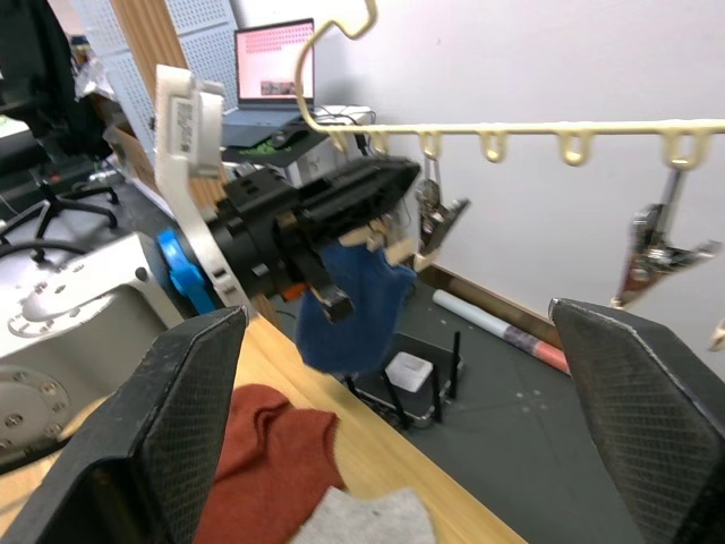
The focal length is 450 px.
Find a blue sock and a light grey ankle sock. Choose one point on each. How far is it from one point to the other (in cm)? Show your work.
Blue sock: pixel (351, 346), depth ≈ 33.7 cm
Light grey ankle sock: pixel (393, 518), depth ≈ 31.5 cm
Gap across the image ≈ 12.3 cm
Depth gap = 33.7 - 31.5 = 2.2 cm
Straight-line distance = √(gap across the image² + depth gap²) = √(12.3² + 2.2²) = 12.5 cm
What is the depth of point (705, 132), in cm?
15.1
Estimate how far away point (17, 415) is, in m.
0.182
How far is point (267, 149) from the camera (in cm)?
113.0
